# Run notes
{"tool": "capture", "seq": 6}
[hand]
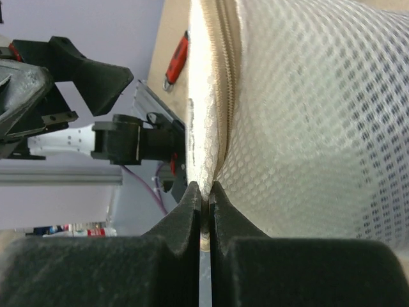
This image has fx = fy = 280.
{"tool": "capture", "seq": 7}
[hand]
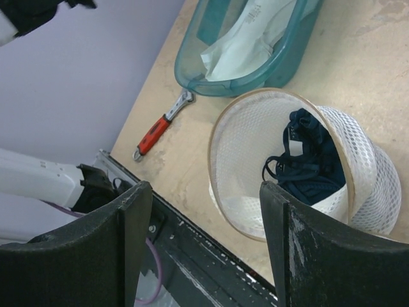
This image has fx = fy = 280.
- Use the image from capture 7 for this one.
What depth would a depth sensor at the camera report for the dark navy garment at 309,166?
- The range from the camera to the dark navy garment at 309,166 is 33.2 cm.
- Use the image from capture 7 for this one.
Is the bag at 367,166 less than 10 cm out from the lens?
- No
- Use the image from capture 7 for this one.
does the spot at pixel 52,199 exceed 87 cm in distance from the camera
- No
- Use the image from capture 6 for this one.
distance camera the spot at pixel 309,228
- The range from the camera to the spot at pixel 309,228 is 14.6 cm.
